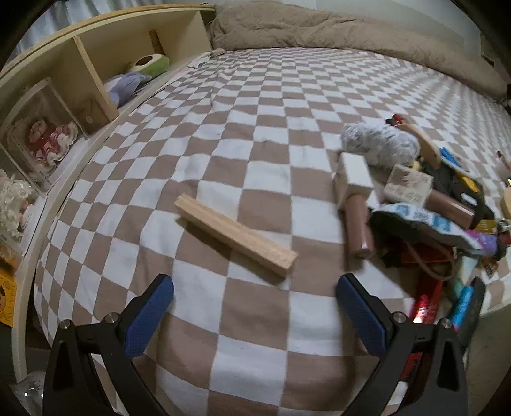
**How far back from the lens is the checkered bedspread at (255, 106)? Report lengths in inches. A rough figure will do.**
Somewhere near 11 inches.

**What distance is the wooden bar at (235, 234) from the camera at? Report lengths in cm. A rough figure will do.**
Around 13 centimetres.

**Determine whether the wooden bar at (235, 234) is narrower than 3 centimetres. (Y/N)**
Y.

